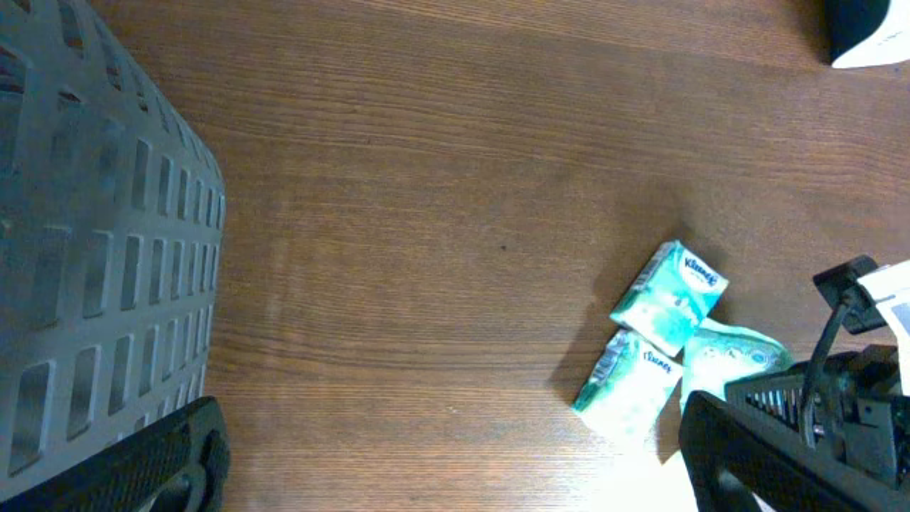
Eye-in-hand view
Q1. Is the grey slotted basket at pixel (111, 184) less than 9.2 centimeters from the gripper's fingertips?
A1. No.

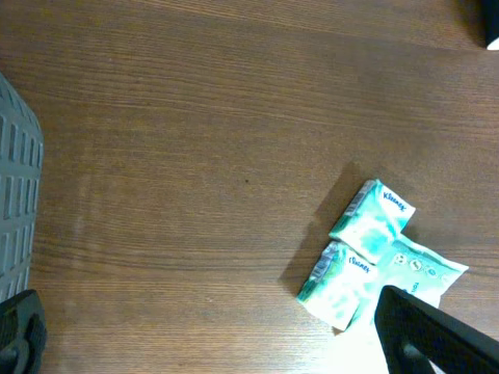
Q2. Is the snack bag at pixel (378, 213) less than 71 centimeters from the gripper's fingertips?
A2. Yes.

